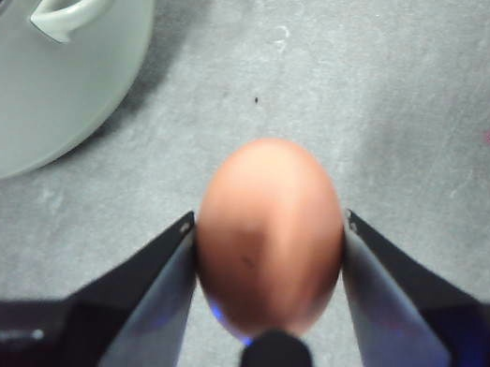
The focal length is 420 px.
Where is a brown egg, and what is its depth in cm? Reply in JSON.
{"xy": [269, 224], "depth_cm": 10.3}
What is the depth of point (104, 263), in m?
0.294
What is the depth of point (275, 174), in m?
0.112
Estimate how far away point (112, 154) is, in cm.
31.5
